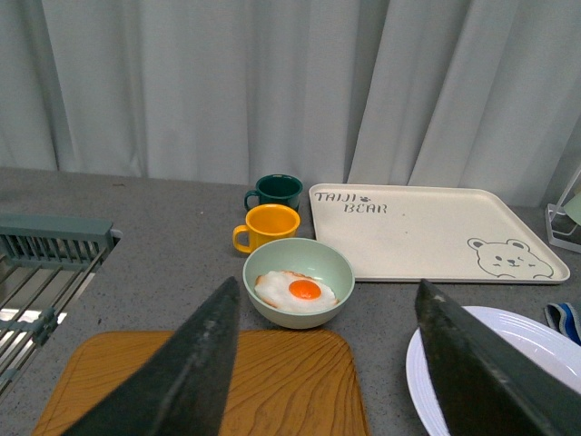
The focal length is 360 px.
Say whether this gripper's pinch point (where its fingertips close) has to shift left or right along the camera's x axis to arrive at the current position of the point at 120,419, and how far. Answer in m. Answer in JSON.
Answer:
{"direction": "left", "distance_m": 0.037}

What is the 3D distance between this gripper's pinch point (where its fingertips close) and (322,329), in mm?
338

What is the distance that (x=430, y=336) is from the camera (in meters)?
0.089

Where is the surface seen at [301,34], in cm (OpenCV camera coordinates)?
(1.9, -30.1, 57.6)

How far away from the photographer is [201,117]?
65.9 cm

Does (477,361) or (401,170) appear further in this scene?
(401,170)

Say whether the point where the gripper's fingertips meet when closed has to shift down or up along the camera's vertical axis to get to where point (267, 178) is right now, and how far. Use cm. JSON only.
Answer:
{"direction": "up", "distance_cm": 9.4}

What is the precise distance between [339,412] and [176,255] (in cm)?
32.1

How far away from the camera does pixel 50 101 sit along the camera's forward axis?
676 mm

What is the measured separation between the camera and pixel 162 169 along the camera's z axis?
72.7 centimetres

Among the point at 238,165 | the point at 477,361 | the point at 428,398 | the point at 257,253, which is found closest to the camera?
the point at 477,361

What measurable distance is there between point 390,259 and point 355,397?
0.248 meters

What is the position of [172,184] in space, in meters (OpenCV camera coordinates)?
(-0.236, -0.077, 0.724)

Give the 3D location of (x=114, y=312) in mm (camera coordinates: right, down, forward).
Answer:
(-215, 109, 442)

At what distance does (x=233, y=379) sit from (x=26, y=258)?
46.1cm

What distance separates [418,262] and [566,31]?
42.7 cm

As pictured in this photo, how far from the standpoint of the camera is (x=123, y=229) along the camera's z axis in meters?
0.591

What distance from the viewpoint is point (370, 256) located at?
55.9cm

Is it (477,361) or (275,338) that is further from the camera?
(275,338)

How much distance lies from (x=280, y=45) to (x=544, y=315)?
0.556 metres

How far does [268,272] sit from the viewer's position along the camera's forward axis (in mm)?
481

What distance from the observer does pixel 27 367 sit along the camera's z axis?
1.226 feet

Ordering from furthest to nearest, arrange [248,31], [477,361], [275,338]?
1. [248,31]
2. [275,338]
3. [477,361]

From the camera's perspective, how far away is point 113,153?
0.710m

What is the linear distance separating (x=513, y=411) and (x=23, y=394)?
434 millimetres

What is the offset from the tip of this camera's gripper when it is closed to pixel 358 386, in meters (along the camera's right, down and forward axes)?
(0.059, 0.147, 0.264)

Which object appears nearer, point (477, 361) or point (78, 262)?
point (477, 361)
